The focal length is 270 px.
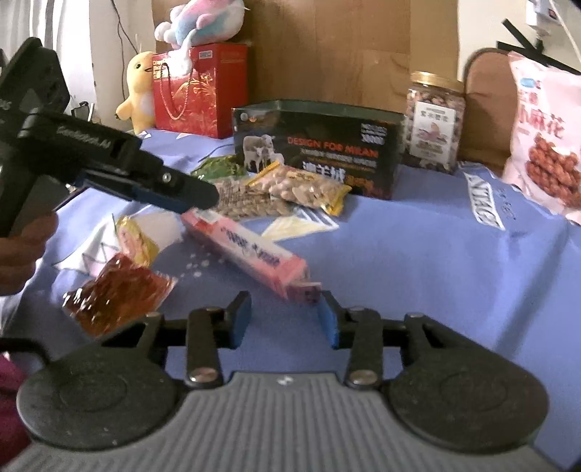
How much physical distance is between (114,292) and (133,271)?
0.078ft

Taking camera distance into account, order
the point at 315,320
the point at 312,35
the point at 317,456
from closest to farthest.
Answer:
the point at 317,456, the point at 315,320, the point at 312,35

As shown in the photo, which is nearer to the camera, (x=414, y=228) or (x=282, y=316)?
(x=282, y=316)

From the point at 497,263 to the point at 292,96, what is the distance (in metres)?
0.487

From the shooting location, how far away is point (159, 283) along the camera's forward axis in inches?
6.96

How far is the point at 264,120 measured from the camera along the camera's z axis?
11.49 inches

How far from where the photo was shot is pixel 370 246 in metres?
0.208

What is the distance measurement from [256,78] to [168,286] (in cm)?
51.1

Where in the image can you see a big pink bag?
(545, 145)

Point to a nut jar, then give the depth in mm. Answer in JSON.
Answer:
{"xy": [434, 123], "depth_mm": 330}

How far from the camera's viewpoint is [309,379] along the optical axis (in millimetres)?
56

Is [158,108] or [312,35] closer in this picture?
[312,35]

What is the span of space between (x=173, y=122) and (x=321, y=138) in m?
0.410

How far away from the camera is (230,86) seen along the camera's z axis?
0.469 m

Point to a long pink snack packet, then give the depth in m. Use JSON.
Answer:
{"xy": [254, 254], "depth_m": 0.175}

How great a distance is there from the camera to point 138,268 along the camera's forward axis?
18.7cm

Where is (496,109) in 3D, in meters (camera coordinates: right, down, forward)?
(0.363, -0.212, 0.317)

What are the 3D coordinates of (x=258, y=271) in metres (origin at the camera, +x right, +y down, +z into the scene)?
(-0.016, 0.024, 0.169)

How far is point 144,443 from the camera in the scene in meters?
0.032

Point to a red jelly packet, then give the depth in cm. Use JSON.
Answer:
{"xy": [116, 294], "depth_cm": 16.4}

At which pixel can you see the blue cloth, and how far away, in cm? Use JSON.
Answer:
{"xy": [436, 261], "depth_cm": 18.8}

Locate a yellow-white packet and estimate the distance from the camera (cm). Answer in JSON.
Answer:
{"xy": [142, 236], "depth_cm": 17.9}

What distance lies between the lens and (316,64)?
45.2 centimetres
